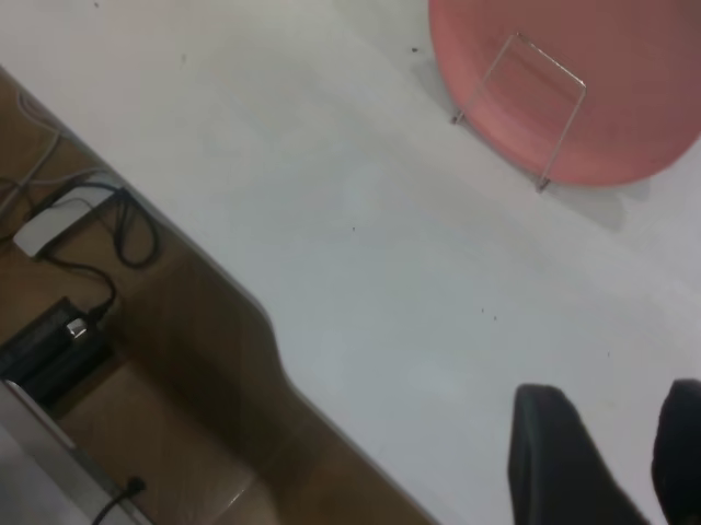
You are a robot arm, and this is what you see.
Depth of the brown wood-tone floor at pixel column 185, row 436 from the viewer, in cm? 128.1 centimeters.
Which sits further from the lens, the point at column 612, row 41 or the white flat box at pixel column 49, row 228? The white flat box at pixel column 49, row 228.
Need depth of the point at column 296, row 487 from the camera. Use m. 1.260 meters.
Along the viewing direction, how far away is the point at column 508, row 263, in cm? 46.5 centimeters.
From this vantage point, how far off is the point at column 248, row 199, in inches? 18.3 inches.
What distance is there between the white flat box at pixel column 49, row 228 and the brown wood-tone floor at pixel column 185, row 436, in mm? 547 millimeters.
